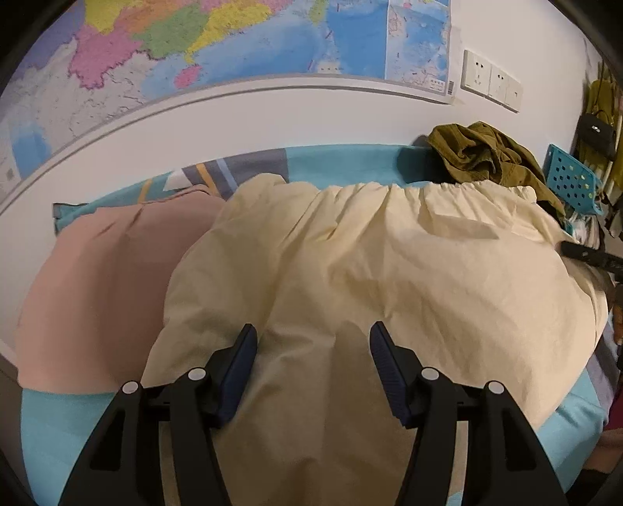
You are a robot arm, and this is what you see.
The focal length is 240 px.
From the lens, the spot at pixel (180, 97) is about 21.5 cm away.
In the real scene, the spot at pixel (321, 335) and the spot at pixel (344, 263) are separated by 5.5 cm, point to point.
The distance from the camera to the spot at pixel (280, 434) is 8.3 cm.
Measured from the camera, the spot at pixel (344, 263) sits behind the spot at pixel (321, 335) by 3.7 cm.
